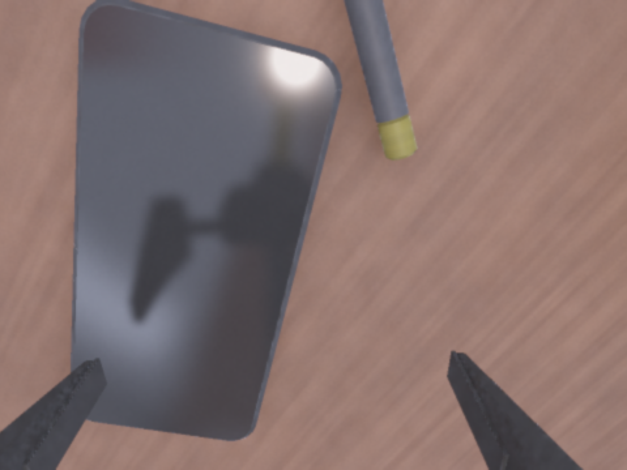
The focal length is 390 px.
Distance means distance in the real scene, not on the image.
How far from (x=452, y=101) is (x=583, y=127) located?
0.042m

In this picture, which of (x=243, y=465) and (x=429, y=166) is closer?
(x=429, y=166)

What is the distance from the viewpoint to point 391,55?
0.103 metres

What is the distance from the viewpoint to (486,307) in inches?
5.66

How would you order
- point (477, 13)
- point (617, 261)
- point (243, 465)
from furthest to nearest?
point (243, 465) > point (617, 261) > point (477, 13)

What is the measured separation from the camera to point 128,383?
138 millimetres

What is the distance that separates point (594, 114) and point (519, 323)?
7.4 centimetres

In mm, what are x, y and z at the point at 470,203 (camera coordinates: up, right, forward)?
(10, 50, 128)

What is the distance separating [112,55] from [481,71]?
10.0cm

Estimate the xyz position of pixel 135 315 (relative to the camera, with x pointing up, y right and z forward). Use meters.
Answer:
(-0.026, -0.058, 0.128)

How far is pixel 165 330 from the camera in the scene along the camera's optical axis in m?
0.131

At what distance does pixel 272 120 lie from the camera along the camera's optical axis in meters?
0.107

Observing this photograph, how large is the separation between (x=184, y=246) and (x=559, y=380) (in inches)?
6.00

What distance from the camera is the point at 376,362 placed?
0.494 ft

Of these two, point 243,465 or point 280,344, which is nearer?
point 280,344

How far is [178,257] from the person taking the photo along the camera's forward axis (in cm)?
12.1

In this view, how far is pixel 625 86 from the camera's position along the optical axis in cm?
11.7
